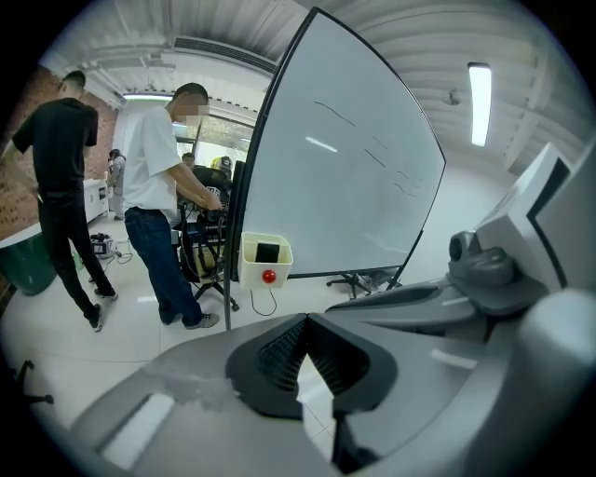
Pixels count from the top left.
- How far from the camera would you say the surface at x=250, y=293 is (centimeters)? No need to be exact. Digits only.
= 145
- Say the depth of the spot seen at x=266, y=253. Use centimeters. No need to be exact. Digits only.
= 34
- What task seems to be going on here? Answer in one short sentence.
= The robot seems to be facing a whiteboard that has a few marks on it, perhaps to wipe or write on it.
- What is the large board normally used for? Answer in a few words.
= Writing and drawing with markers
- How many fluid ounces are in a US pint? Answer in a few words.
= 16 fluid ounces
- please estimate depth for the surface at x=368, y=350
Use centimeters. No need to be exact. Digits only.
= 5
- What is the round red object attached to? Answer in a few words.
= The pale yellow container
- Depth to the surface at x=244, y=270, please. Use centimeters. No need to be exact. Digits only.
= 30
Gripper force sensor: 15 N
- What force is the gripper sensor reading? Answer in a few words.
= 15 N
